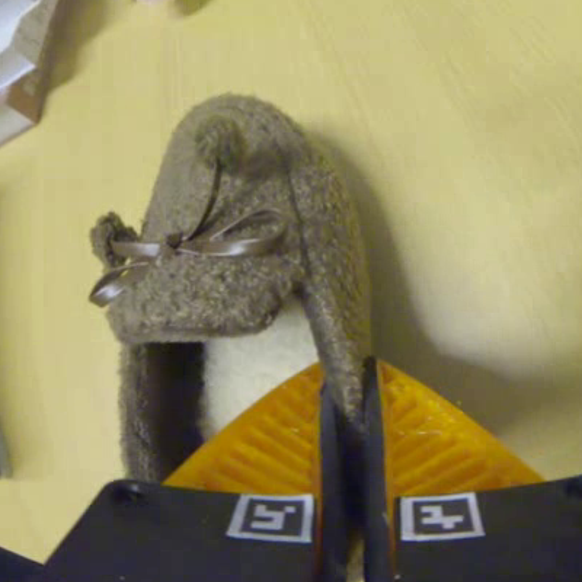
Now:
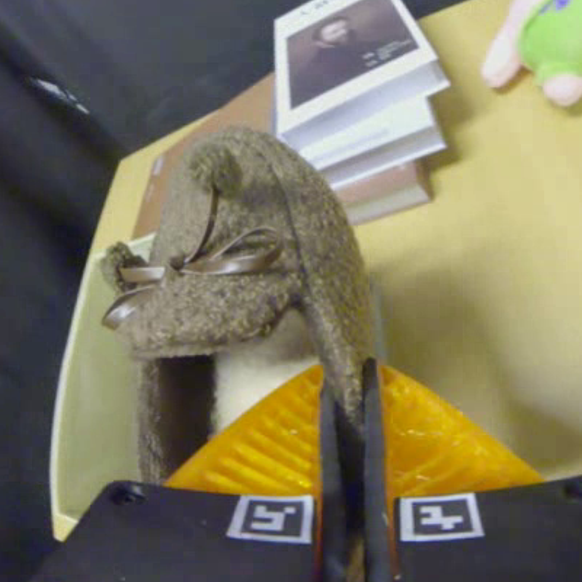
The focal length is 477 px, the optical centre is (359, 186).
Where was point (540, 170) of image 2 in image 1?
[123, 80]
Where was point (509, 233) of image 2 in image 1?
[78, 153]
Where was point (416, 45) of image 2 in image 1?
out of view
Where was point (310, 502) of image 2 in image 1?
on the gripper
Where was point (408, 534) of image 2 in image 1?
on the gripper
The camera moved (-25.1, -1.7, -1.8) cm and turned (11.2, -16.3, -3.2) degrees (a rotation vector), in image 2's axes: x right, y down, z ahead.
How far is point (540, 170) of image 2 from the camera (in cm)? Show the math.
In image 1: (123, 80)
Lens distortion: too large to triangulate
Estimated depth: about 42.2 cm
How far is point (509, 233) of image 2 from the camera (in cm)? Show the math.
In image 1: (78, 153)
Lens distortion: too large to triangulate
Estimated depth: about 39.9 cm
